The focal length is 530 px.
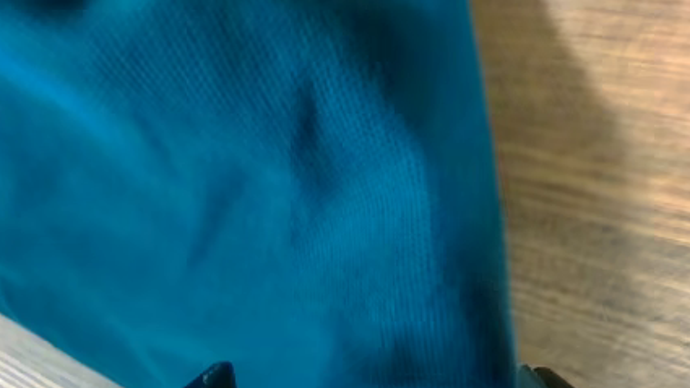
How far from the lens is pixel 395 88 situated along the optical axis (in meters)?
0.118

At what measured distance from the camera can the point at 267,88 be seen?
131 mm

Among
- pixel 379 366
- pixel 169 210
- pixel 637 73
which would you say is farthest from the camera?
pixel 169 210

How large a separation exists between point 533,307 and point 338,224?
52 millimetres

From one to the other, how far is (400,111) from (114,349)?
0.154 m

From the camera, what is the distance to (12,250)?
0.219 m

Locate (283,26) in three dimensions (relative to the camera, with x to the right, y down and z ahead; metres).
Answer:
(-0.014, -0.039, 0.125)

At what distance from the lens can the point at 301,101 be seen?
0.127 meters

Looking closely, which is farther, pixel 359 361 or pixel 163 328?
pixel 163 328

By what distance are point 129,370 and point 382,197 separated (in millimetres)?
140

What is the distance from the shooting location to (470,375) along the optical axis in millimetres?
122

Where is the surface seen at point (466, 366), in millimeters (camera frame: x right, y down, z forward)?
(29, 41, 122)

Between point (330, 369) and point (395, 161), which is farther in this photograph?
point (330, 369)

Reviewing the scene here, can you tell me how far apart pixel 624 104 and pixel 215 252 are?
11.7 cm

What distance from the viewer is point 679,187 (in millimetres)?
105

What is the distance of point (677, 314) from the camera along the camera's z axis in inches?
4.31

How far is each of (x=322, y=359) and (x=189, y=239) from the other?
5.5 centimetres

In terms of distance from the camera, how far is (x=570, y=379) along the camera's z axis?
12.5cm

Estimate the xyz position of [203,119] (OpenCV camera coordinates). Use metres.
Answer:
(-0.037, -0.020, 0.143)

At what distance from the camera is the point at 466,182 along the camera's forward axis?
0.391ft

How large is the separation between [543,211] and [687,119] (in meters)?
0.036

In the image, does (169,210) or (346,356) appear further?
(169,210)

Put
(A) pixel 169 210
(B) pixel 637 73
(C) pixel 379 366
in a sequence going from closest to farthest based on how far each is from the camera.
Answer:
(B) pixel 637 73 < (C) pixel 379 366 < (A) pixel 169 210
